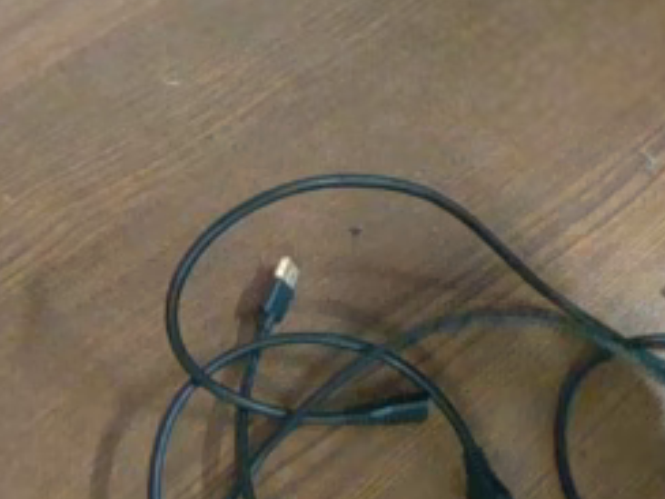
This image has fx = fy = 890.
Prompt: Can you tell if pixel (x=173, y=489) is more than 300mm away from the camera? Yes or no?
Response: Yes.

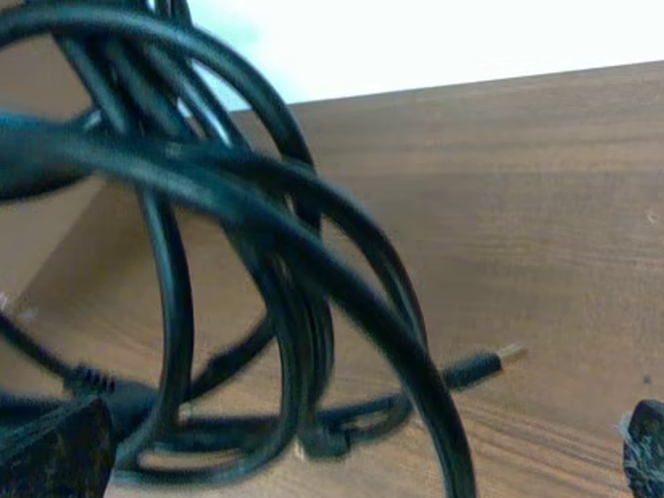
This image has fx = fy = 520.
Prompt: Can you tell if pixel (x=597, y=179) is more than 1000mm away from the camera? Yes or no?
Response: No.

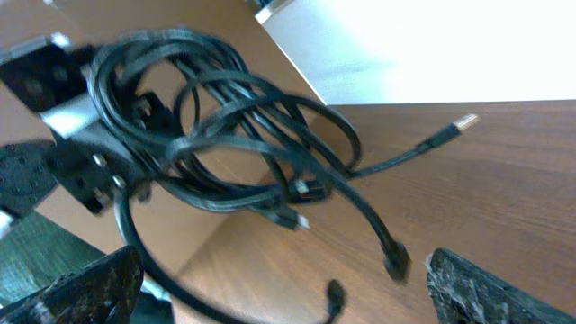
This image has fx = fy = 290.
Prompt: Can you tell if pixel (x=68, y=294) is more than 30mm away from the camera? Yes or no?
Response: Yes.

